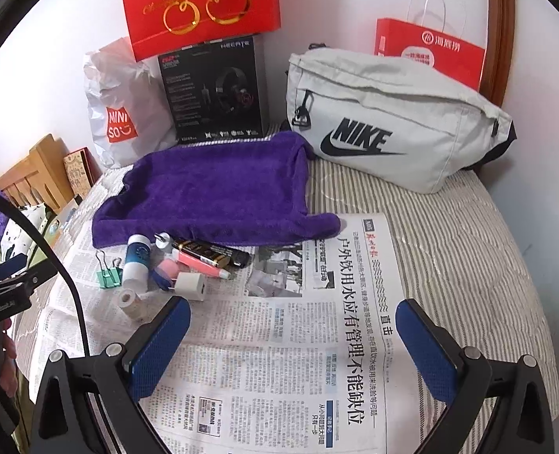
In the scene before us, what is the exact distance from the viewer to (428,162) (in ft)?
1.00

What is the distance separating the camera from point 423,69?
0.27 m

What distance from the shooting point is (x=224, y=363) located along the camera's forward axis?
20.5cm

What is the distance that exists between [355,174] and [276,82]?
295 mm

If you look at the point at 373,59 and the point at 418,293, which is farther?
the point at 373,59

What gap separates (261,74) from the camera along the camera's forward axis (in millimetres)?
435

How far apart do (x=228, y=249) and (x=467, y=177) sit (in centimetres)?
47.7

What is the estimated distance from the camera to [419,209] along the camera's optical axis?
0.33 meters

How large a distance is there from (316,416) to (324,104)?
0.42 metres

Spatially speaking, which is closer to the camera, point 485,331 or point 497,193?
point 485,331

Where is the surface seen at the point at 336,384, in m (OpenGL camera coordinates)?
(0.050, -0.146, -0.185)

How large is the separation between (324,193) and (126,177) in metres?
0.37

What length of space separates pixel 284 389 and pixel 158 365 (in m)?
0.16

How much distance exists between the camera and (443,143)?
0.906 feet

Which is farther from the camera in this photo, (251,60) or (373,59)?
(251,60)

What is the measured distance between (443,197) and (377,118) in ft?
0.59

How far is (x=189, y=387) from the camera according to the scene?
18.8 centimetres

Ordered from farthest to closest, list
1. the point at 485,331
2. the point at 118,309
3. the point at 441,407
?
the point at 118,309 → the point at 485,331 → the point at 441,407

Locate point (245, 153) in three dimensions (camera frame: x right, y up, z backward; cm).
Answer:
(-6.4, 13.6, -43.3)

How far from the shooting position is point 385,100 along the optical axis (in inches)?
12.08

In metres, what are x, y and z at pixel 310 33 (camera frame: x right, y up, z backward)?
(0.058, 0.417, -0.394)

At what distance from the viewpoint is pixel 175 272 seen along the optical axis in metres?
0.27

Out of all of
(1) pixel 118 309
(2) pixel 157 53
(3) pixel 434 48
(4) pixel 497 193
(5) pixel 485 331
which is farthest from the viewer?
(4) pixel 497 193
